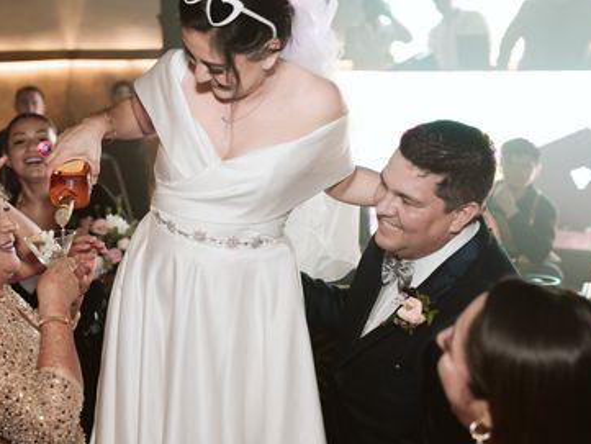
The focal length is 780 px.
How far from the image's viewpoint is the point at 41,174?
3.48m

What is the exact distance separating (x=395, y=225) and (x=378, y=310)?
28 centimetres

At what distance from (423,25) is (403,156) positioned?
5.35 meters

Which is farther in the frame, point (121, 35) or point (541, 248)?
point (121, 35)

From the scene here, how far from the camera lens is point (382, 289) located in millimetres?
2234

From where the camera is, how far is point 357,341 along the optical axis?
2114 mm

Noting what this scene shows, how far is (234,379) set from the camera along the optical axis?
6.26 ft

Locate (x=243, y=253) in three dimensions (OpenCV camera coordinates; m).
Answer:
(-0.13, 0.08, 1.88)

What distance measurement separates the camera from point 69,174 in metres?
1.91

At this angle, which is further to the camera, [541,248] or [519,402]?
[541,248]

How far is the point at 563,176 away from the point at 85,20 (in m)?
6.00

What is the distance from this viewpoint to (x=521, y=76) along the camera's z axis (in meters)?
6.79

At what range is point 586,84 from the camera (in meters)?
6.63

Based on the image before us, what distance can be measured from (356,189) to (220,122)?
1.51ft

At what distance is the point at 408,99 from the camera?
23.4 feet

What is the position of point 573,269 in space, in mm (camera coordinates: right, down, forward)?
(2128, 373, 6115)

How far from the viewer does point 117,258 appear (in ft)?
10.0

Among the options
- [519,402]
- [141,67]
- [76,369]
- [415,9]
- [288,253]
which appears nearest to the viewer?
[519,402]

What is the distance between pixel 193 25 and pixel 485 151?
82 centimetres

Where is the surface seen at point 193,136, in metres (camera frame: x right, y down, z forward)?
(-0.24, -0.20, 1.84)

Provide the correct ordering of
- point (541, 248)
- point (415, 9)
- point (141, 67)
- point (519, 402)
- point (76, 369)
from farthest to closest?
point (141, 67) > point (415, 9) > point (541, 248) > point (76, 369) > point (519, 402)

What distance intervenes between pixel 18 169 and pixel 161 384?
198cm
